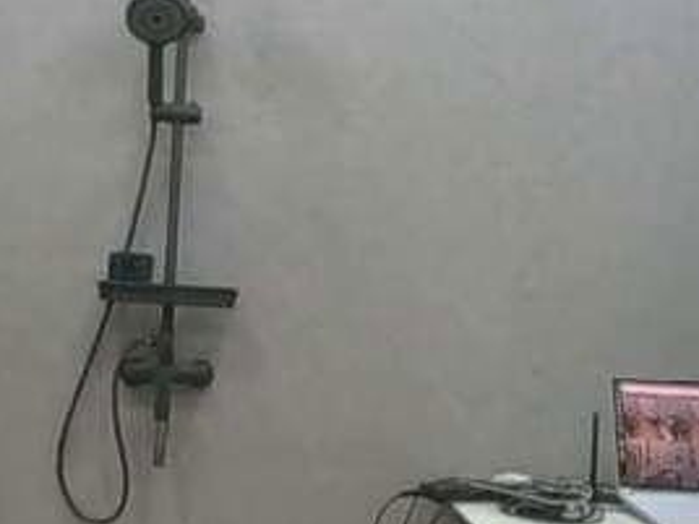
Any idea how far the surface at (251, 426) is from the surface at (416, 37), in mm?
roughly 872 mm
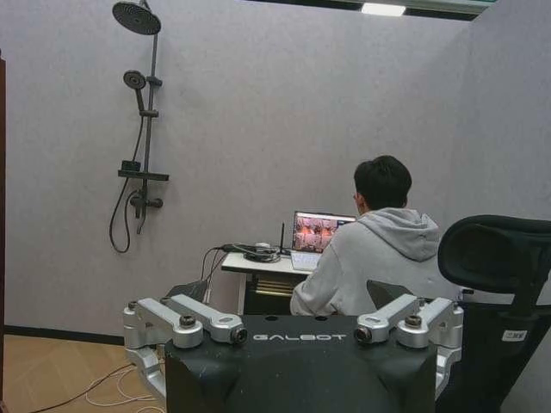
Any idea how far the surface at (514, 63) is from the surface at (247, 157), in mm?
roughly 1388 mm
